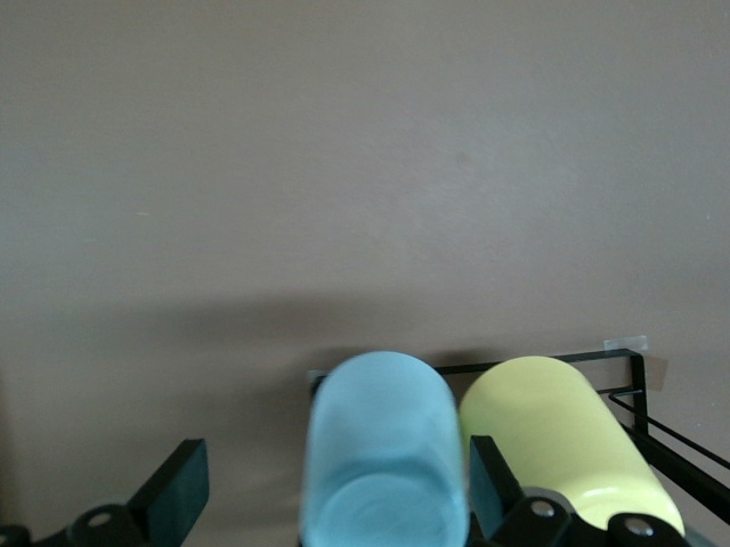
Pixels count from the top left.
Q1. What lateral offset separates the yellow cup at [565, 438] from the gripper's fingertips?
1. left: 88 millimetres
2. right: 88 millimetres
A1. 2.

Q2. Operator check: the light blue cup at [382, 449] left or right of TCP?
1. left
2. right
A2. 2.

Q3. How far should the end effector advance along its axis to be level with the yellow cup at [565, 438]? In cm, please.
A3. 1.0 centimetres

